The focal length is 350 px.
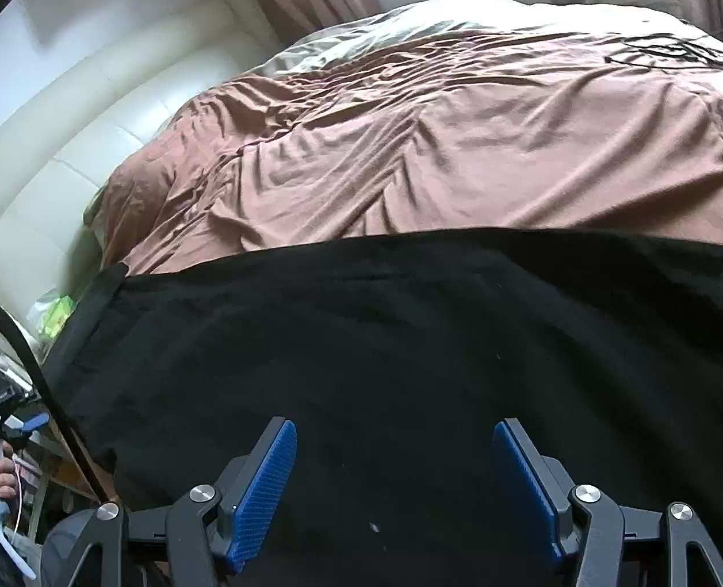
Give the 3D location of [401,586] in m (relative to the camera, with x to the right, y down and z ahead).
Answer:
(0.014, 0.118, 0.110)

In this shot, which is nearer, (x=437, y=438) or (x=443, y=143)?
(x=437, y=438)

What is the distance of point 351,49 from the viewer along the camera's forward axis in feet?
2.950

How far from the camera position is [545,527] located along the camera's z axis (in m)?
0.058

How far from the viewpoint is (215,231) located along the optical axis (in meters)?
0.516

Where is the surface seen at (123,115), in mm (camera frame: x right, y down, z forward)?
(-794, -609, 891)

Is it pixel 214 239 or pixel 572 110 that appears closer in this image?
pixel 572 110

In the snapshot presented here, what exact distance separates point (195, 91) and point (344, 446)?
4.670 ft

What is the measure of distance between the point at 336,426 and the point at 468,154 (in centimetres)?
30.6

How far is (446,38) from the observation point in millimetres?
721

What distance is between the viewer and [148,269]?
544 mm

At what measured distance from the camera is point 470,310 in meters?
0.201

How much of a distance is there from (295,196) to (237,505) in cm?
42.9

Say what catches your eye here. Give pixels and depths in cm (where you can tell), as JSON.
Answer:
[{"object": "white padded headboard", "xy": [53, 161]}, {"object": "brown cover", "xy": [485, 133], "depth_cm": 37.1}, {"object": "black cable", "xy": [662, 52]}]

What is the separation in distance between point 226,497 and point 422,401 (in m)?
0.123

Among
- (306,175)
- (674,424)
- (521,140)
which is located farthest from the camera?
(306,175)

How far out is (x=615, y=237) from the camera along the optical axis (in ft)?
0.569

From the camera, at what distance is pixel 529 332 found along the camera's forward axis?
0.572 feet
